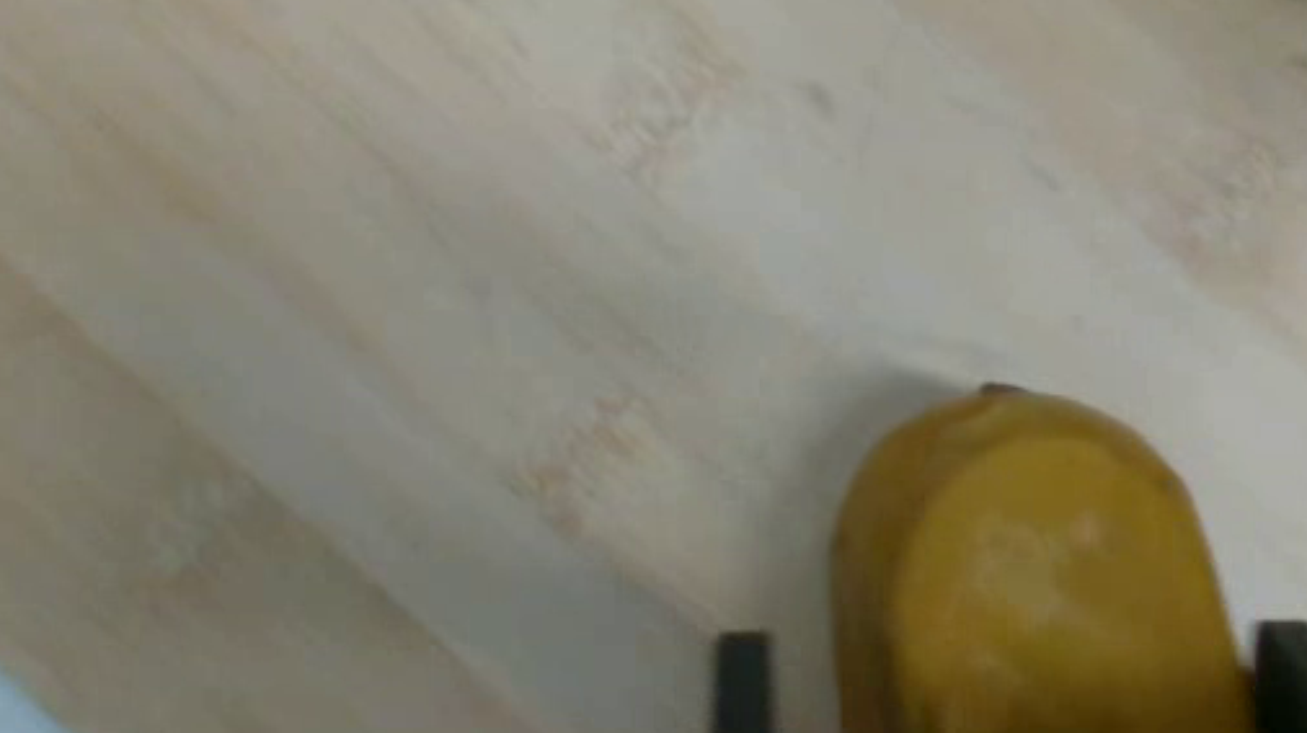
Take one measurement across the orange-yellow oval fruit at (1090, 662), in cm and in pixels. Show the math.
Actual span ≈ 5.1 cm
Opposite edges: (836, 686), (1235, 649)
Apparent span = √((1235 − 836)² + (686 − 649)²) = 401 px
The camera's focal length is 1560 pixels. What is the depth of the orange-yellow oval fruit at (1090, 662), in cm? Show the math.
Distance from the camera = focal length × actual span ÷ apparent span = 1560 × 5.1 ÷ 401 = 19.8 cm
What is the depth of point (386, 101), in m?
0.232
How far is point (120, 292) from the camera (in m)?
0.227
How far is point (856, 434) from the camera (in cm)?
23.3
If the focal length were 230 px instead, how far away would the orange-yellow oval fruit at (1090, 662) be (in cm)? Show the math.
Distance from the camera = focal length × actual span ÷ apparent span = 230 × 5.1 ÷ 401 = 2.9 cm
